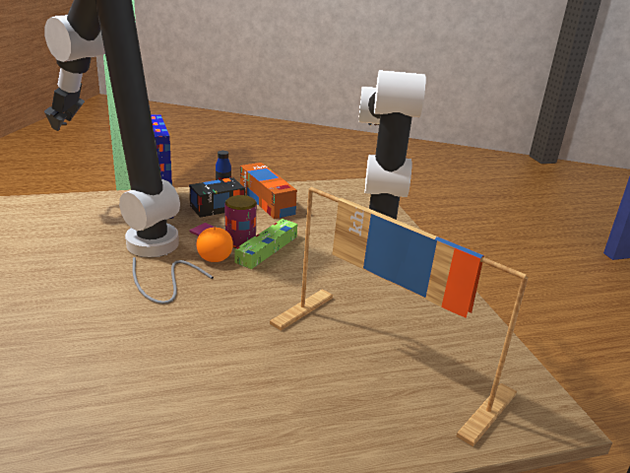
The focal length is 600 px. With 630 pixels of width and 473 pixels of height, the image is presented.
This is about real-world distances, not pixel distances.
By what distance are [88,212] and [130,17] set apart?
555 mm

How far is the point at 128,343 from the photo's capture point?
1.103m

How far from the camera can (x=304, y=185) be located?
1.787m

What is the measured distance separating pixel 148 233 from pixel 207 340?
1.179ft

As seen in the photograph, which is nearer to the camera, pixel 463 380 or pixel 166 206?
pixel 463 380

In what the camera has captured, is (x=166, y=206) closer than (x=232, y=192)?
Yes

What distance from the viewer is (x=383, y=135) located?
1323 millimetres

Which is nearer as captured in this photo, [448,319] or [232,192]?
[448,319]

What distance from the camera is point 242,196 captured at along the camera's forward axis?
143.3cm

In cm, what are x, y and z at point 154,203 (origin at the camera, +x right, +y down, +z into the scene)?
(-35.4, -7.3, 132.4)

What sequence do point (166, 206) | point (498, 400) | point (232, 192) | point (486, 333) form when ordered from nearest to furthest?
point (498, 400)
point (486, 333)
point (166, 206)
point (232, 192)

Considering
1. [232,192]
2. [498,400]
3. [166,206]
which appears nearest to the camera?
[498,400]

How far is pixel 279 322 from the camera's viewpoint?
1.169 m

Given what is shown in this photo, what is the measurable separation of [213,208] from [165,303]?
41.2 centimetres

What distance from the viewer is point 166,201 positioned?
1.351 m

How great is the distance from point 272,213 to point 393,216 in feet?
1.110

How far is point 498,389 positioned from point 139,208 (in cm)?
82.1

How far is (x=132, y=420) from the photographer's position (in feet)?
3.091

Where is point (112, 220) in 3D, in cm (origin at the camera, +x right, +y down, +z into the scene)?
(-51.0, -4.1, 151.7)

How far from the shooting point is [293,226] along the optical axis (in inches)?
57.97

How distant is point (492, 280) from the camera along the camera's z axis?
2862 mm

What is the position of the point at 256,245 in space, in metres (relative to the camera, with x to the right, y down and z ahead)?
(-0.134, 0.021, 1.375)

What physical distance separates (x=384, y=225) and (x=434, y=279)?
12.2cm
